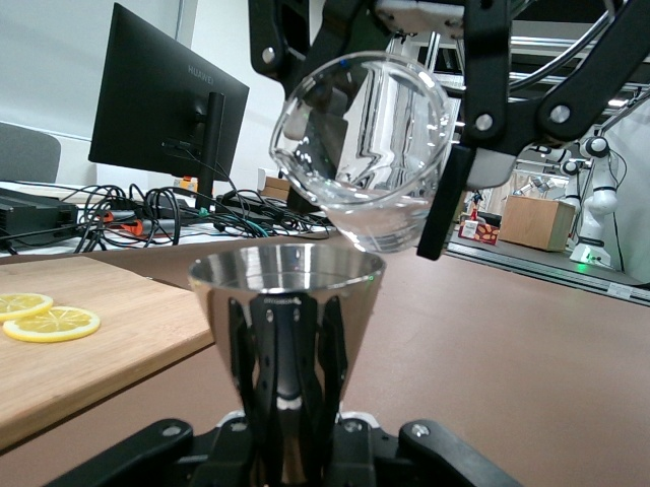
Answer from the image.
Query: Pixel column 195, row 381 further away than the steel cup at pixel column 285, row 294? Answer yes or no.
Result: Yes.
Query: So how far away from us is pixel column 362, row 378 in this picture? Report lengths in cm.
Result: 34.7 centimeters.
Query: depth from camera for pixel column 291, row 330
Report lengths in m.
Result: 0.084 meters.
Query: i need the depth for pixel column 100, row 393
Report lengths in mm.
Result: 246 millimeters.
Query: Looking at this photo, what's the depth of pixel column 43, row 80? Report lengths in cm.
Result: 212.0 centimeters.
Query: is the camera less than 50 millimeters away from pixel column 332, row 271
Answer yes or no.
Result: No.
